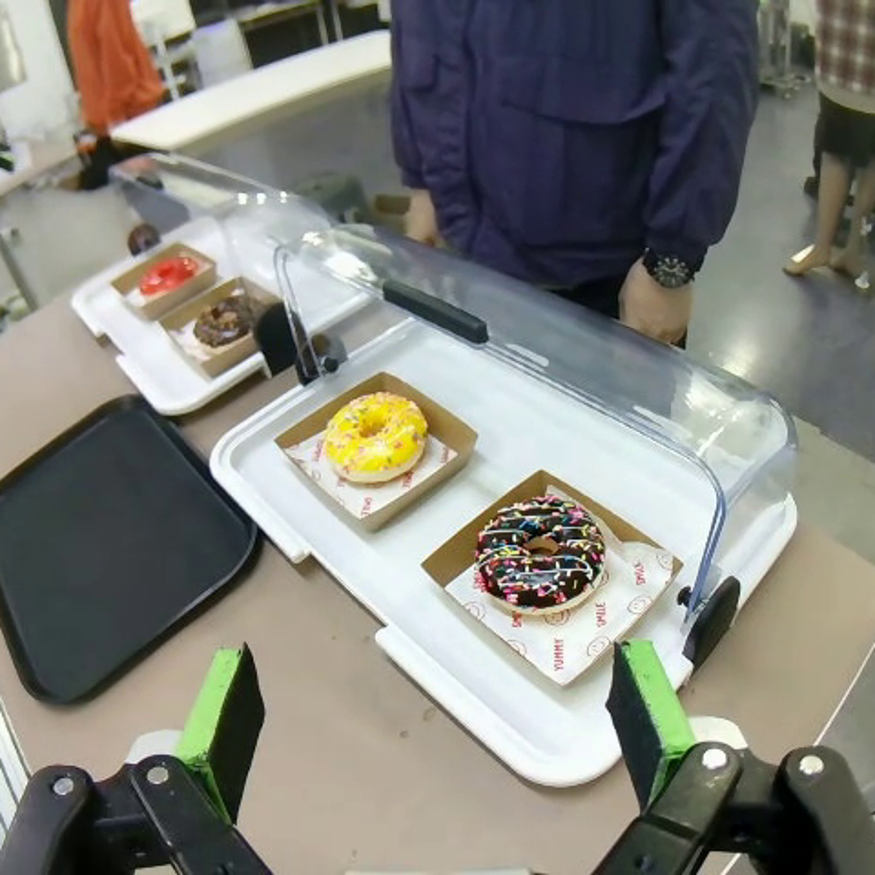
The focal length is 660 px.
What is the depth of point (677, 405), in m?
0.351
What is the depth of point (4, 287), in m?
2.419
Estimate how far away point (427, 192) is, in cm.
85.1
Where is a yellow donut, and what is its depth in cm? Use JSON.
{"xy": [376, 438], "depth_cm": 56.4}
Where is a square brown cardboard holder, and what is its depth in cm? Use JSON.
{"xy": [449, 429], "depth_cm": 58.2}
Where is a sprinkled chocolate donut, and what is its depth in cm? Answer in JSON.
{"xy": [542, 547], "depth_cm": 46.1}
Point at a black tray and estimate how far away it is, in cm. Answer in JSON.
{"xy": [108, 536], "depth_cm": 56.2}
